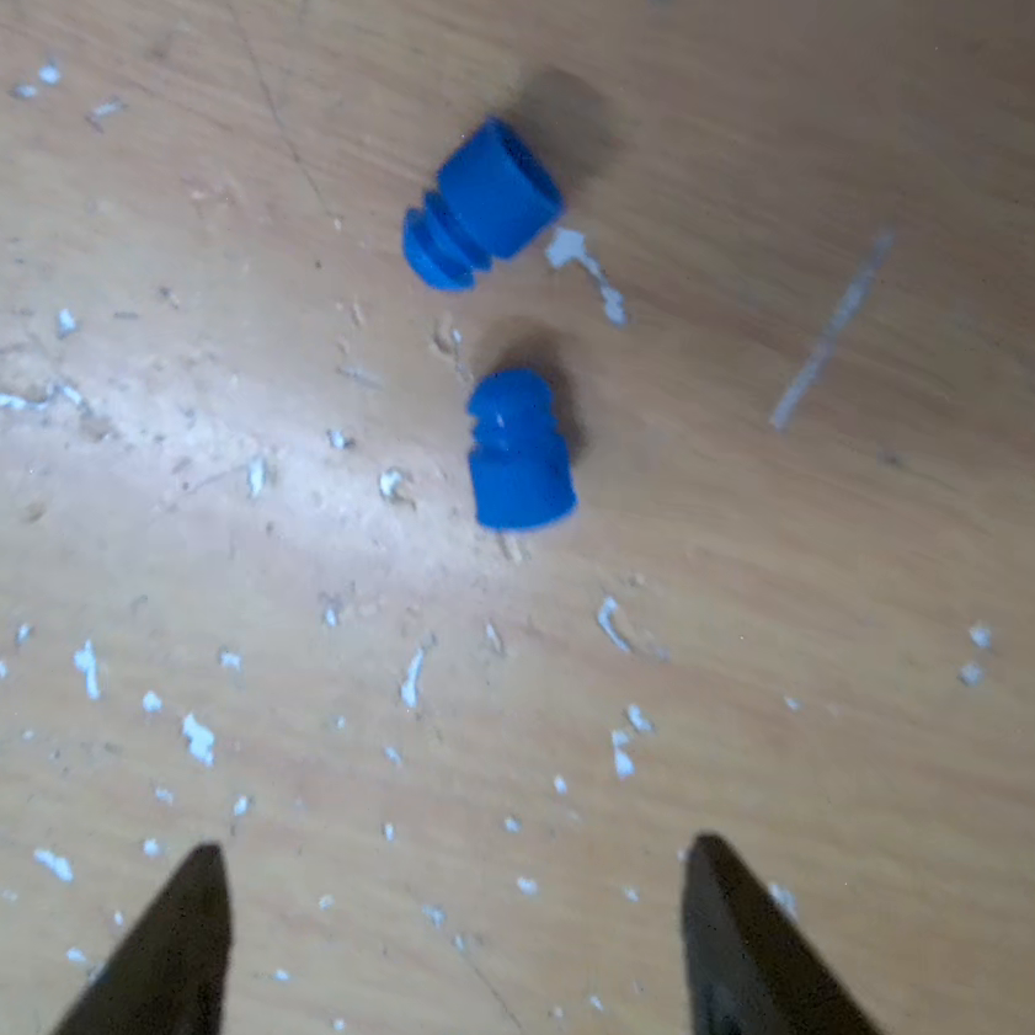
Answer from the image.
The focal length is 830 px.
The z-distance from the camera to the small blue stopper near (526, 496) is 5 in.
